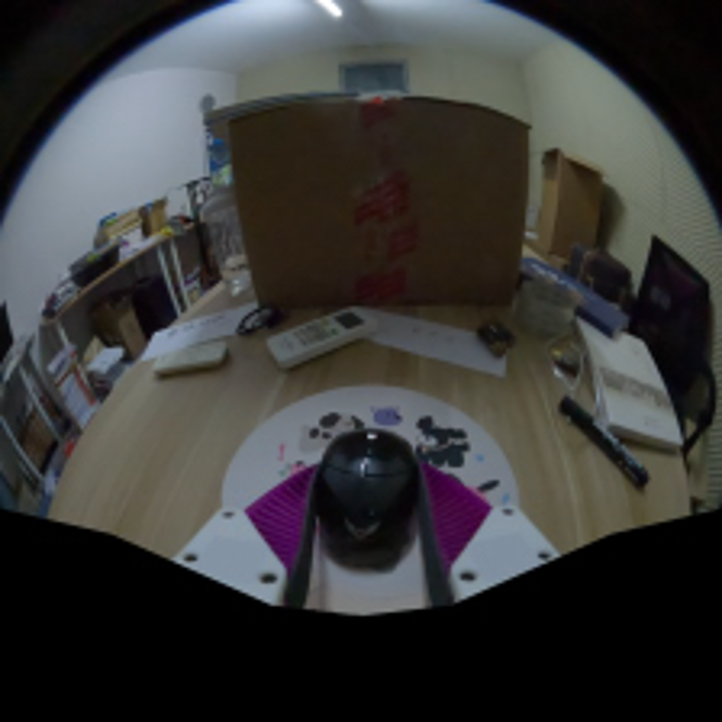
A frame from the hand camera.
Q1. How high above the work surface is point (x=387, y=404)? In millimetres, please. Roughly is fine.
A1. Approx. 0 mm

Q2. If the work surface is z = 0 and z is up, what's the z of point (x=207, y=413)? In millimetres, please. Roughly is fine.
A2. Approx. 0 mm

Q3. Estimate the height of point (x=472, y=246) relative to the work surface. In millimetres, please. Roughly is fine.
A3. Approx. 95 mm

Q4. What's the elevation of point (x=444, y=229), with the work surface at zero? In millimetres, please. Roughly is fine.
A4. Approx. 118 mm

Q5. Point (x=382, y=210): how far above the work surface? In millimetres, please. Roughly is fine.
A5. Approx. 145 mm

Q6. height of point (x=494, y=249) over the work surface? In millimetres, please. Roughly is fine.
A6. Approx. 94 mm

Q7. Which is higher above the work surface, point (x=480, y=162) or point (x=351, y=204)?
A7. Point (x=480, y=162)

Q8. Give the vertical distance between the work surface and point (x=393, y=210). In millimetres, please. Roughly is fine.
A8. Approx. 145 mm

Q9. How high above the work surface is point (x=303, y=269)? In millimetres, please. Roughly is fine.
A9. Approx. 65 mm

